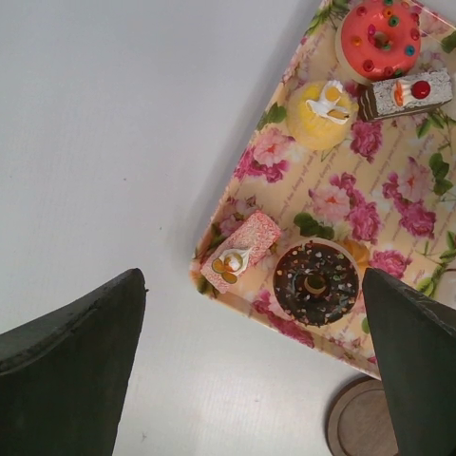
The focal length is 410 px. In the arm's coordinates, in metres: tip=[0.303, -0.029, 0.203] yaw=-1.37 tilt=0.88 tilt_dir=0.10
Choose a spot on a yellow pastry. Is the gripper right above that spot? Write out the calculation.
Yellow pastry: at (322, 108)
Spot straight below the gripper: (232, 254)
Gap right in the image ~ 0.069 m
Gap up in the image ~ 0.108 m
Image right, in the arm's axes = (cos(yaw), sin(yaw)) = (cos(-1.37), sin(-1.37)) = (0.199, -0.980)
Image up, in the arm's axes = (-sin(yaw), cos(yaw)) = (0.980, 0.199)
Move = gap right * image right + gap up * image up = 0.069 * (0.199, -0.980) + 0.108 * (0.980, 0.199) = (0.120, -0.046) m
Goal = tip + move = (0.303, -0.029) + (0.120, -0.046) = (0.423, -0.075) m
Length of the move = sqrt(0.120**2 + (-0.046)**2) = 0.129 m
Lined up (within 0.02 m)? 0.129 >= 0.02, so no
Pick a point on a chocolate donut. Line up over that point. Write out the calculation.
Chocolate donut: at (316, 279)
Spot straight below the gripper: (232, 254)
Gap right in the image ~ 0.065 m
Gap up in the image ~ -0.020 m
Image right, in the arm's axes = (cos(yaw), sin(yaw)) = (cos(-1.37), sin(-1.37)) = (0.199, -0.980)
Image up, in the arm's axes = (-sin(yaw), cos(yaw)) = (0.980, 0.199)
Move = gap right * image right + gap up * image up = 0.065 * (0.199, -0.980) + (-0.020) * (0.980, 0.199) = (-0.007, -0.068) m
Goal = tip + move = (0.303, -0.029) + (-0.007, -0.068) = (0.296, -0.097) m
Length of the move = sqrt((-0.007)**2 + (-0.068)**2) = 0.068 m
Lined up to begin with (within 0.02 m)? 0.068 >= 0.02, so no
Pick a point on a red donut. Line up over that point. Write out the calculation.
Red donut: at (378, 40)
Spot straight below the gripper: (232, 254)
Gap right in the image ~ 0.115 m
Gap up in the image ~ 0.165 m
Image right, in the arm's axes = (cos(yaw), sin(yaw)) = (cos(-1.37), sin(-1.37)) = (0.199, -0.980)
Image up, in the arm's axes = (-sin(yaw), cos(yaw)) = (0.980, 0.199)
Move = gap right * image right + gap up * image up = 0.115 * (0.199, -0.980) + 0.165 * (0.980, 0.199) = (0.185, -0.080) m
Goal = tip + move = (0.303, -0.029) + (0.185, -0.080) = (0.488, -0.109) m
Length of the move = sqrt(0.185**2 + (-0.080)**2) = 0.202 m
Lined up to begin with (within 0.02 m)? 0.202 >= 0.02, so no
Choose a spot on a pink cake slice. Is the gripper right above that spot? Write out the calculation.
Pink cake slice: at (257, 233)
Spot straight below the gripper: (232, 254)
Gap right in the image ~ 0.019 m
Gap up in the image ~ 0.015 m
Image right, in the arm's axes = (cos(yaw), sin(yaw)) = (cos(-1.37), sin(-1.37)) = (0.199, -0.980)
Image up, in the arm's axes = (-sin(yaw), cos(yaw)) = (0.980, 0.199)
Move = gap right * image right + gap up * image up = 0.019 * (0.199, -0.980) + 0.015 * (0.980, 0.199) = (0.018, -0.016) m
Goal = tip + move = (0.303, -0.029) + (0.018, -0.016) = (0.321, -0.045) m
Length of the move = sqrt(0.018**2 + (-0.016)**2) = 0.024 m
Lined up (within 0.02 m)? 0.024 >= 0.02, so no
